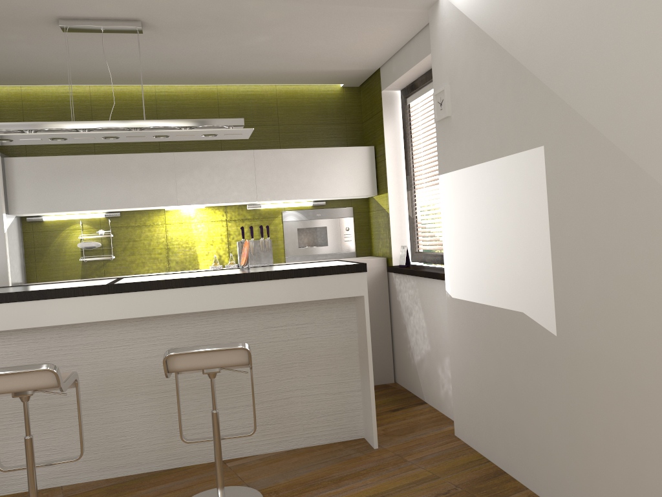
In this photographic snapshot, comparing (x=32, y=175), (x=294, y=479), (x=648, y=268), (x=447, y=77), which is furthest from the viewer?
(x=32, y=175)

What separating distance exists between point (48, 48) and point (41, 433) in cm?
243

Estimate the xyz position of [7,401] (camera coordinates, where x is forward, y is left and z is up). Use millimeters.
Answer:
(3188, 1799, -850)

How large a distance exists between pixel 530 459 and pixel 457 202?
1436 millimetres

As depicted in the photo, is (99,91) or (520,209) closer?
(520,209)

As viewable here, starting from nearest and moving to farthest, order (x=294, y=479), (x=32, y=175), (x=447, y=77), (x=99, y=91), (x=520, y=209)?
1. (x=520, y=209)
2. (x=294, y=479)
3. (x=447, y=77)
4. (x=32, y=175)
5. (x=99, y=91)

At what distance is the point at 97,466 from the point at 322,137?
3249mm

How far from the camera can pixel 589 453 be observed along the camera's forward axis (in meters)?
2.37

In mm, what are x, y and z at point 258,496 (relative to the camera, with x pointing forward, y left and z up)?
(2938, 369, -1267)

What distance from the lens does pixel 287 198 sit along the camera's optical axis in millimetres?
4847

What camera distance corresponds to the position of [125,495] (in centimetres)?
308

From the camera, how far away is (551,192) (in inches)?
98.2

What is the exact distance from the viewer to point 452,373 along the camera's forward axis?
359cm

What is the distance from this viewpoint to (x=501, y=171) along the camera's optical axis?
287cm

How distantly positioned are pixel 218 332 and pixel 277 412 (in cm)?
63

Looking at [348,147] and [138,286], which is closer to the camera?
[138,286]

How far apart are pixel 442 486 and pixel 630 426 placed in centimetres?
111

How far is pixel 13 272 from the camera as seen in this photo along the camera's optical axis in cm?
434

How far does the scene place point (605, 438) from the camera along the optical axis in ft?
7.47

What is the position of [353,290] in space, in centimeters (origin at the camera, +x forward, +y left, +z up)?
(345, -14, -26)

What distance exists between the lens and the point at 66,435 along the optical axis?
3.26 meters

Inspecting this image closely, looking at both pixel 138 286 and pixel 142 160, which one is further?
pixel 142 160

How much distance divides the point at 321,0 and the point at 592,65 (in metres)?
1.69
